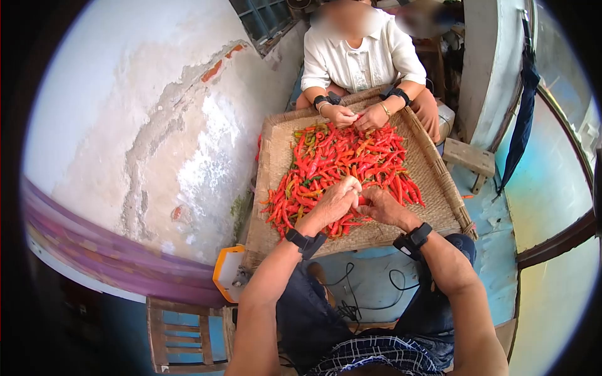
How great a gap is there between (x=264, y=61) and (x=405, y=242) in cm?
140.0

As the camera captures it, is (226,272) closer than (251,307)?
No

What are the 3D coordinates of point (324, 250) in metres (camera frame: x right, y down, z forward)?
(0.022, 0.162, 0.521)

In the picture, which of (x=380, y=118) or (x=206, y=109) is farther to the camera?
(x=206, y=109)

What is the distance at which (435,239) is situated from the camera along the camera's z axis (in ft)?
1.009

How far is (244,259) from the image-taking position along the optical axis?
51.5cm

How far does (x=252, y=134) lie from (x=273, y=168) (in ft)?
1.449

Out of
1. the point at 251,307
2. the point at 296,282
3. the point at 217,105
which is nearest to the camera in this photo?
the point at 251,307

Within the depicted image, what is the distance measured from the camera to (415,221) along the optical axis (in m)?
0.342

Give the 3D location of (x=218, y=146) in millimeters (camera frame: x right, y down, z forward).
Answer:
(-442, -206, 775)

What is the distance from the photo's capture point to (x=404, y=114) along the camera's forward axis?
1.927 ft

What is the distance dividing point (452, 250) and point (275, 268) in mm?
329

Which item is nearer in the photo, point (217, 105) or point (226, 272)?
point (226, 272)

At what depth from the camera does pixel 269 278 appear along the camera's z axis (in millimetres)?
314

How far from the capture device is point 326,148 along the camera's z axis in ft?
2.346

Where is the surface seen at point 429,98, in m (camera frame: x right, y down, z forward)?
(0.432, -0.358, 0.581)

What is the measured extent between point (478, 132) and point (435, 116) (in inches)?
14.64

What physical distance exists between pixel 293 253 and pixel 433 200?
42.1 centimetres

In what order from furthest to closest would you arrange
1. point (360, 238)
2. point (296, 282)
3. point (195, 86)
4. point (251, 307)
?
point (195, 86), point (360, 238), point (296, 282), point (251, 307)

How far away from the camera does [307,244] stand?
1.162 ft

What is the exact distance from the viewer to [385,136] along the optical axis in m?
0.629

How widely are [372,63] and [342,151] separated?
37.7 centimetres

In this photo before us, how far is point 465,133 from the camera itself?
0.830 meters
